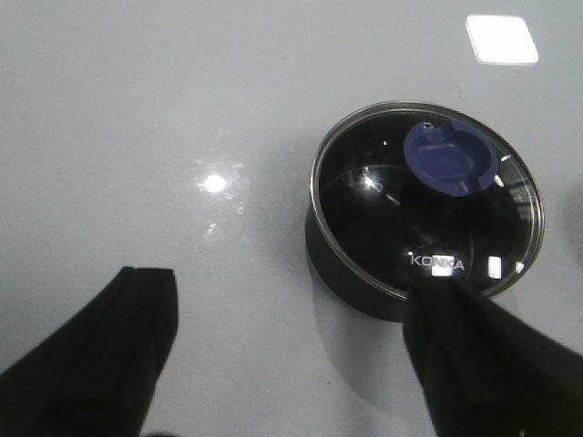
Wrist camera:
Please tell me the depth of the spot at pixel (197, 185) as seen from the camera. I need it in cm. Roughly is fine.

42 cm, roughly.

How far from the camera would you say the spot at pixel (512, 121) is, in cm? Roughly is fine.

Around 49 cm.

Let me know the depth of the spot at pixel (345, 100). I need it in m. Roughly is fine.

It's about 0.49 m away.

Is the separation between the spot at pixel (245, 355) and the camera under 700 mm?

Yes

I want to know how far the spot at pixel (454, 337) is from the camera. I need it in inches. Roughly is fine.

The depth is 3 in.

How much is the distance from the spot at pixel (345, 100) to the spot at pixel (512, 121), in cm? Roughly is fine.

It comes to 18 cm.

